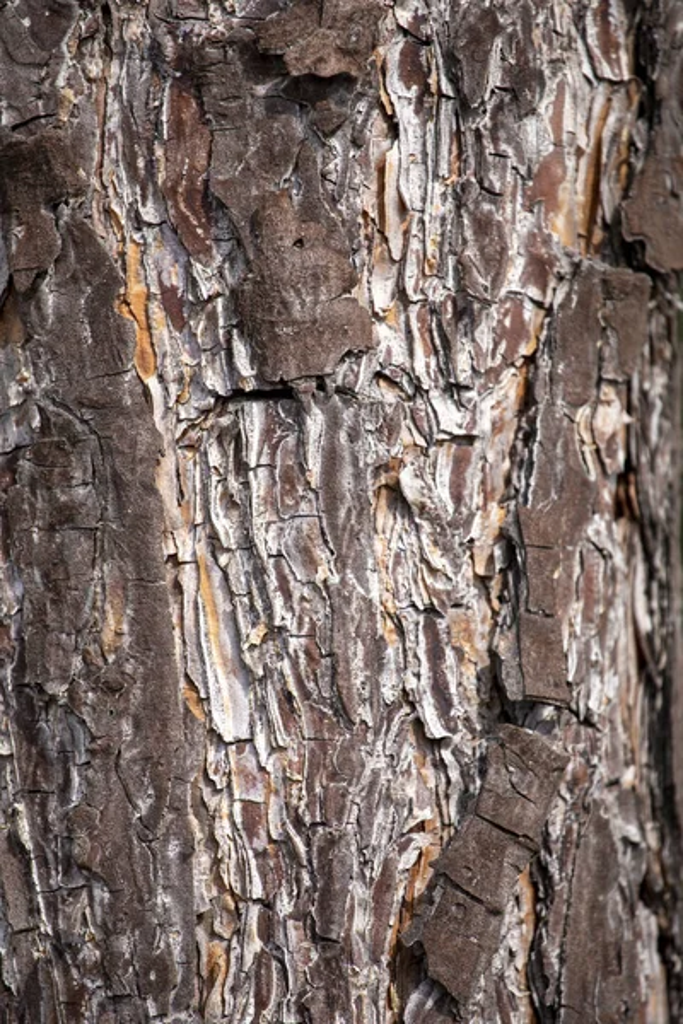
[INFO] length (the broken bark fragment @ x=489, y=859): 9.0 cm
